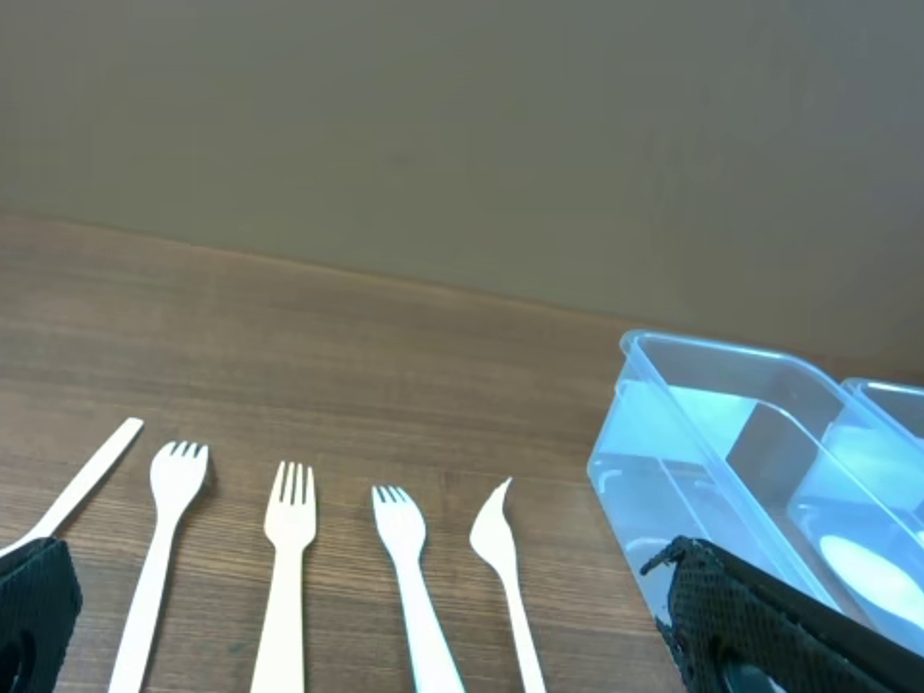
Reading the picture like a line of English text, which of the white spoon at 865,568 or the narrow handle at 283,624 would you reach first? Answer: the narrow handle
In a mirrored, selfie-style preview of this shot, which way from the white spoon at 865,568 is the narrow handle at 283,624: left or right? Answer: right
